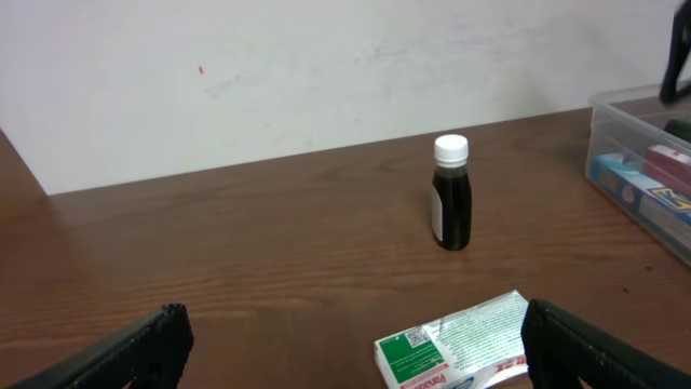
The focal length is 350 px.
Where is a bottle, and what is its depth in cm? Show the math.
Pixel: (451, 198)
Opposite edges: (432, 192), (470, 192)
Span in pixels = 470 − 432 = 38 px
Physical span ≈ 3.5 cm
Distance = focal length × physical span / span in pixels = 350 × 3.5 / 38 = 32.2 cm
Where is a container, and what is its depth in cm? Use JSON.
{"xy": [639, 157], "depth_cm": 33.8}
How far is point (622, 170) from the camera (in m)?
0.365
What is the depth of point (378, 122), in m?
0.596
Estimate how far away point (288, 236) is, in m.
0.422
